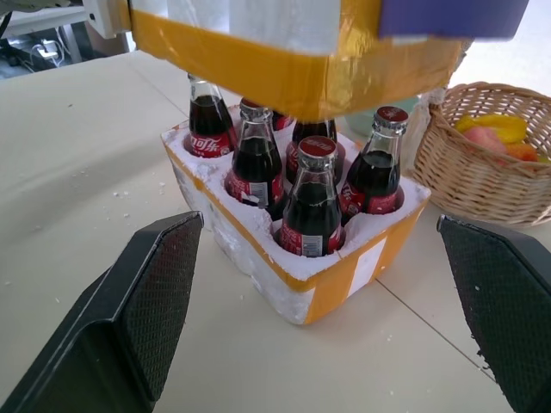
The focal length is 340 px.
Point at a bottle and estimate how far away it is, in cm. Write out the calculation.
Position in the image: (311, 232)
Endpoints: (308, 255), (328, 137)
Apparent size = √((328 − 308)² + (255 − 137)²) = 120 px
Physical size ≈ 9.7 cm
Depth = focal length × physical size ÷ apparent size = 340 × 9.7 ÷ 120 = 27.5 cm
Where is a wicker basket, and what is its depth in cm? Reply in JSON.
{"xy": [479, 184], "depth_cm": 39.8}
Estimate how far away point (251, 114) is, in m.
0.282
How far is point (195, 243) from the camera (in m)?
0.097
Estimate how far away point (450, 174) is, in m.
0.410
